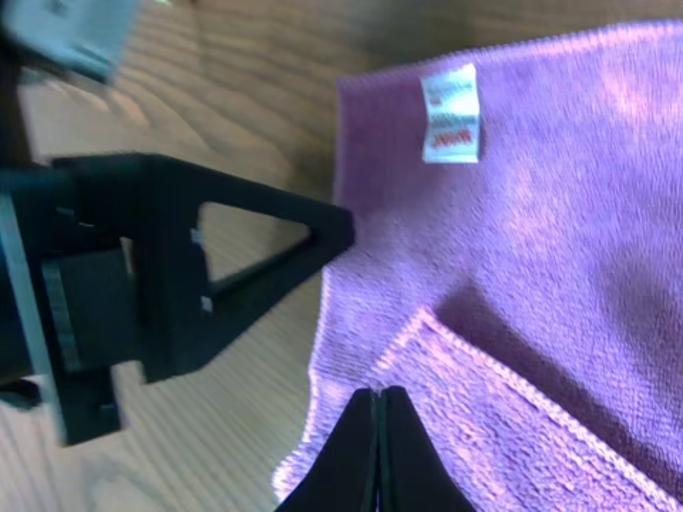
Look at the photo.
Q: How wide do my fingers need to spread to hold the white label? Reply in plain English.
A: Probably around 0.02 meters.
Q: How far does the white label lie from the point of view of this shot? Reply in plain English.
A: Depth: 0.18 meters.
Q: The white label — real length? Reply in plain English.
A: It's about 0.04 meters long.
